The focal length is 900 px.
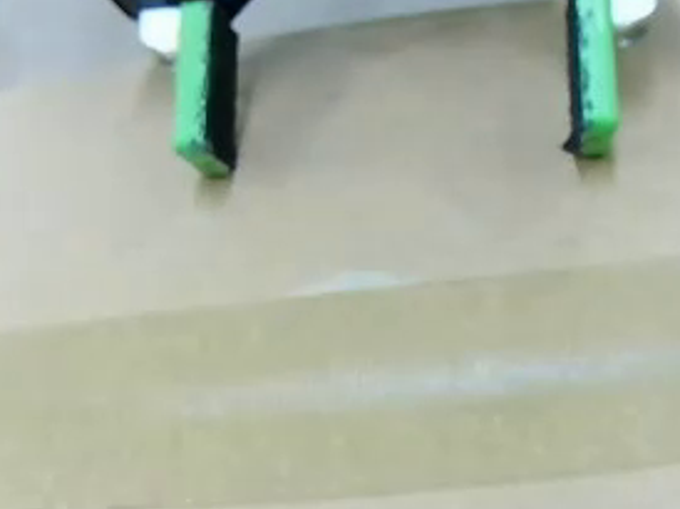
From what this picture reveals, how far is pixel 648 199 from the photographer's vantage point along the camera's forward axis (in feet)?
0.65

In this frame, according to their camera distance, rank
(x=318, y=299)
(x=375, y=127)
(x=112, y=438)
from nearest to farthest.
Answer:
(x=112, y=438), (x=318, y=299), (x=375, y=127)

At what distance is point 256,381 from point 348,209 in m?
0.05

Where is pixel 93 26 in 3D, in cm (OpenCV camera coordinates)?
(-13.9, -12.9, 48.8)

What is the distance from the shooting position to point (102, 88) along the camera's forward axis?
0.864ft

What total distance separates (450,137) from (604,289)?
0.194 ft

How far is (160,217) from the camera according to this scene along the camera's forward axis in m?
0.21

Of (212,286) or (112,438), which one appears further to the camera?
(212,286)

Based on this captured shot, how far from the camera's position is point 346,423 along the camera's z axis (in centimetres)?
17.4

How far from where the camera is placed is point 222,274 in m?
0.20

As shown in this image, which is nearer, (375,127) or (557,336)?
(557,336)

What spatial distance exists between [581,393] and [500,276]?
0.111 feet

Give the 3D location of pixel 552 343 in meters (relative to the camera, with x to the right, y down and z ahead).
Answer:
(0.043, 0.018, 0.178)

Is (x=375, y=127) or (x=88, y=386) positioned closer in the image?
(x=88, y=386)

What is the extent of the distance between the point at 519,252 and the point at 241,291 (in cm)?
6.1

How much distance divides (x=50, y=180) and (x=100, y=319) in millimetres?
52

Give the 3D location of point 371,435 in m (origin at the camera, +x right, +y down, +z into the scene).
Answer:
(0.006, 0.035, 0.172)

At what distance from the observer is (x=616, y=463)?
15.9 centimetres

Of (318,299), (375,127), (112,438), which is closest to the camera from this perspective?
(112,438)

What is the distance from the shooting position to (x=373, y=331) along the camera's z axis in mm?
187

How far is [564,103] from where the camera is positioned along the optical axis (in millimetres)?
223

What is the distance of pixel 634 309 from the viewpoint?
7.08 inches

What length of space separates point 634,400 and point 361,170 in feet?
0.29
